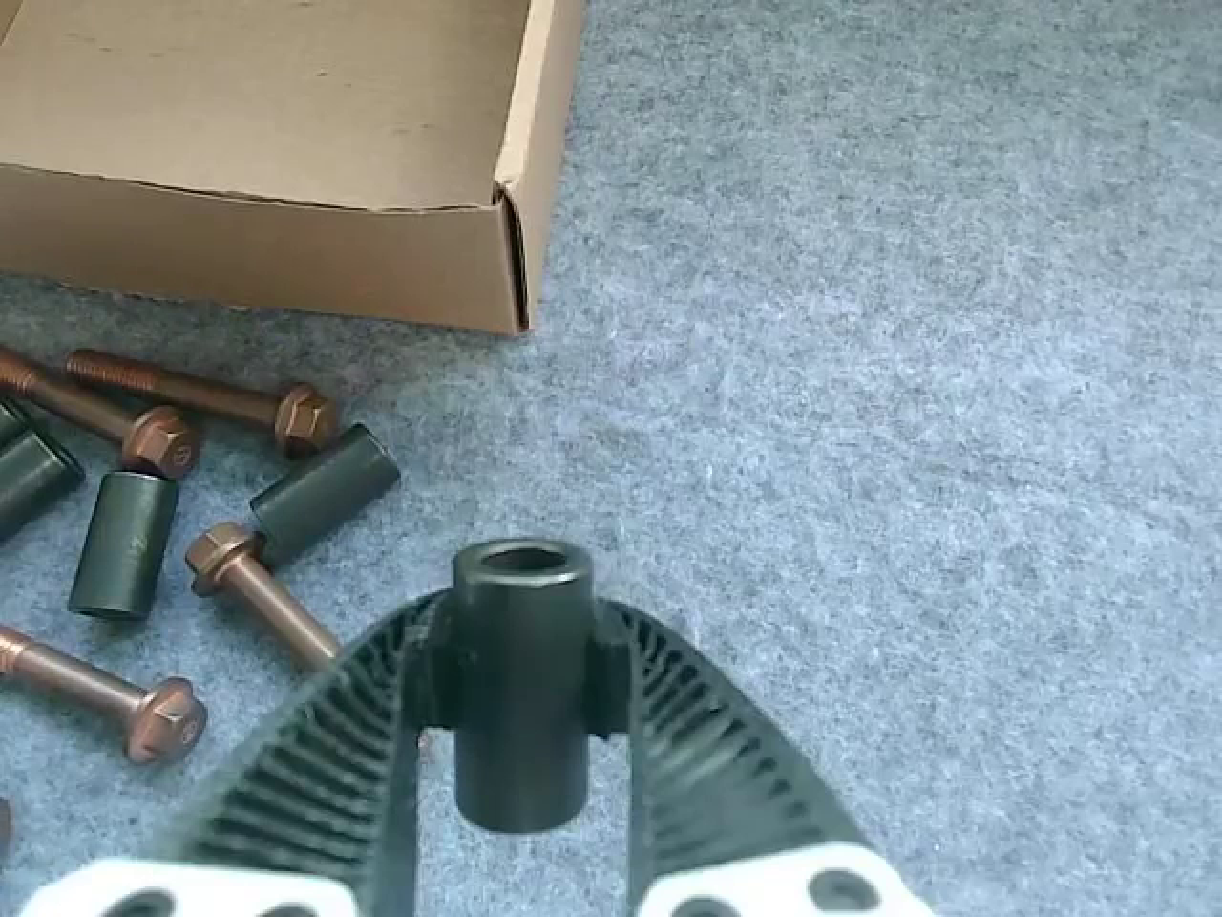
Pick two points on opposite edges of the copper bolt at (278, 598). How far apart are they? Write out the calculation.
True size ≈ 3.9 cm
Endpoints: (195, 543), (327, 630)
Size in the image = sqrt((327 - 195)^2 + (630 - 543)^2) = 158 px
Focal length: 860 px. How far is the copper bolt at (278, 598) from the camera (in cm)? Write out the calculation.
Depth = focal length * true size / size in the image = 860 * 3.9 / 158 = 21.2 cm
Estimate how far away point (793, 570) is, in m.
0.226
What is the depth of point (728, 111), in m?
0.272
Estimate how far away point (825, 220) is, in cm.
26.1
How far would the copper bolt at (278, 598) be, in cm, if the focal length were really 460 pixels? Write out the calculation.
Depth = focal length * true size / size in the image = 460 * 3.9 / 158 = 11.4 cm
